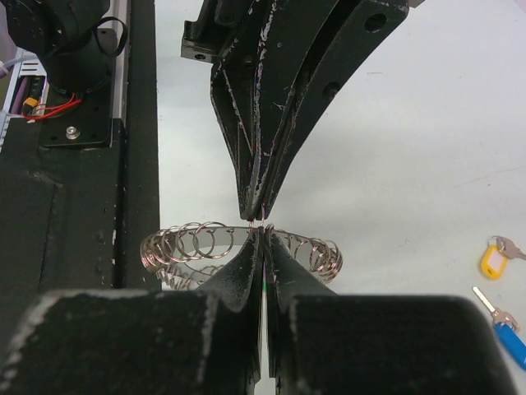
Does a 5.2 cm opening suffice to grasp the yellow-tagged key at (494, 262) across its width? -> Yes.
What's the camera's distance to the yellow-tagged key at (494, 262)? No need to be exact. -> The camera is 34 cm from the yellow-tagged key at (494, 262).
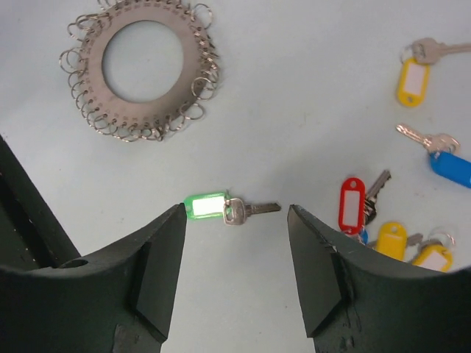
What's the camera's distance to the yellow-tagged key at (414, 75)? No need to be exact. -> The camera is 25 cm from the yellow-tagged key at (414, 75).
